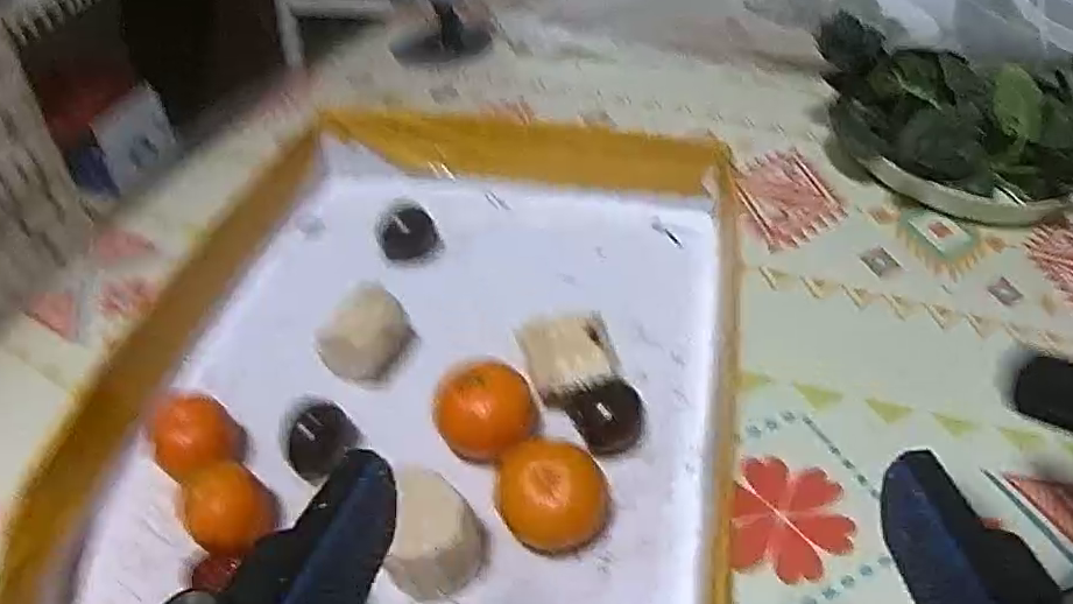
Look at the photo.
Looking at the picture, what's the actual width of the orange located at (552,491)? 3.6 cm.
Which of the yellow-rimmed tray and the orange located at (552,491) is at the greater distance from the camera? The yellow-rimmed tray.
